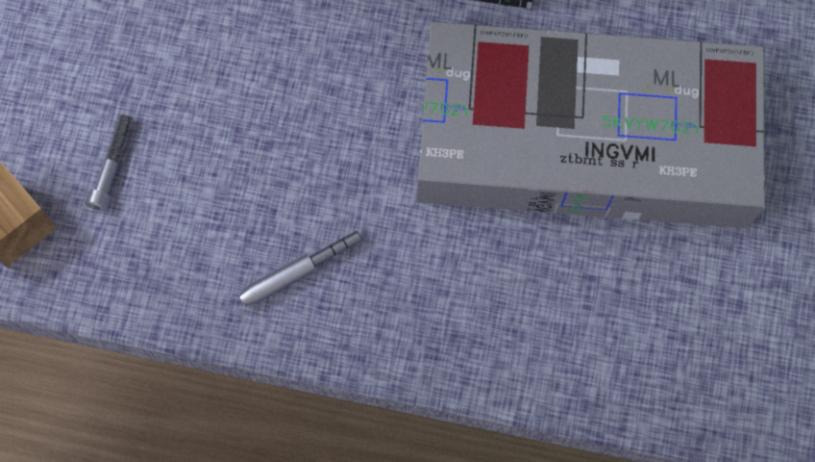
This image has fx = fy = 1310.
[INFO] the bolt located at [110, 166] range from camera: 70.6 centimeters
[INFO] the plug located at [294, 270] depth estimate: 68.8 centimeters
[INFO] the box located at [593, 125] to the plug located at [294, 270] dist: 17.4 centimeters
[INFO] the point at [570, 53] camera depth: 69.9 centimeters
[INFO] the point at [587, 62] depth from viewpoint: 69.7 centimeters
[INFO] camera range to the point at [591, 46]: 70.0 centimeters
